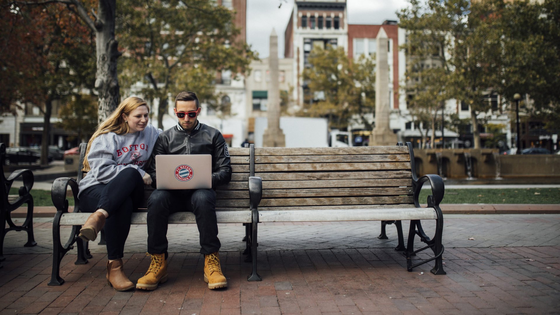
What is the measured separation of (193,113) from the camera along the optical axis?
12.2 feet

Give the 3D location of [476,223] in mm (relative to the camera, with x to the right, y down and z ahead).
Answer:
(2969, 1002, 6188)

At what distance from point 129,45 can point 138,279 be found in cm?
2095

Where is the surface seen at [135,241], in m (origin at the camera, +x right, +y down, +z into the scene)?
(-1.80, 1.05, 5.10)

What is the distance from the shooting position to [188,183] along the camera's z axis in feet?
11.3

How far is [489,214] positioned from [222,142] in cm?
536

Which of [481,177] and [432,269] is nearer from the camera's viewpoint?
[432,269]

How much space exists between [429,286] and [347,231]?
230cm

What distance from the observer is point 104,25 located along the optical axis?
7777 mm

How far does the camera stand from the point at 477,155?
1631 centimetres

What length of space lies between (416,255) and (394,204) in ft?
2.42

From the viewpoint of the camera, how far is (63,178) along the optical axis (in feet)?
12.0

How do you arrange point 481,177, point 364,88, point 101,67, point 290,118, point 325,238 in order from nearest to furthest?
1. point 325,238
2. point 101,67
3. point 481,177
4. point 290,118
5. point 364,88

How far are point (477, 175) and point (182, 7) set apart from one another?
16.1m

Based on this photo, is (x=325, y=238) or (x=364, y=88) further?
(x=364, y=88)

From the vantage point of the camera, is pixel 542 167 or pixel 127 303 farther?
pixel 542 167

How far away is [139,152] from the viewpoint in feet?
12.5

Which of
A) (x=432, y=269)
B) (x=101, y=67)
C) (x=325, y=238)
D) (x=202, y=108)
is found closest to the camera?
(x=432, y=269)

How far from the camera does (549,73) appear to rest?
19766mm

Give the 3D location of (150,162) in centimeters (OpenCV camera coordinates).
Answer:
(-122, 5, 387)

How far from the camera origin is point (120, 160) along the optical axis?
146 inches

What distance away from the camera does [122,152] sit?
3.74 m

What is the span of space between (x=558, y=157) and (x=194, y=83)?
16.9m
